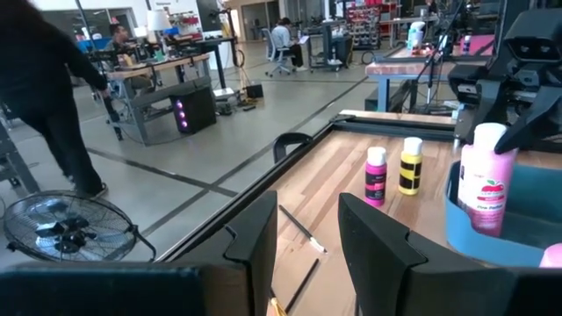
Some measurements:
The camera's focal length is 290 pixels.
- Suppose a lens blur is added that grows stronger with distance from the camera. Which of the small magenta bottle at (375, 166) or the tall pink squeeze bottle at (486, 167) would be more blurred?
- The small magenta bottle.
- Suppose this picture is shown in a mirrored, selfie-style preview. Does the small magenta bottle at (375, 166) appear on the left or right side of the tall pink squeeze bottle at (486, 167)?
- Right.
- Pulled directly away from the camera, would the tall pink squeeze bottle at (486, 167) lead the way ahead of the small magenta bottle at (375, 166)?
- No.
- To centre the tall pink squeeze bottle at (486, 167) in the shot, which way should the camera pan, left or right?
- Right.
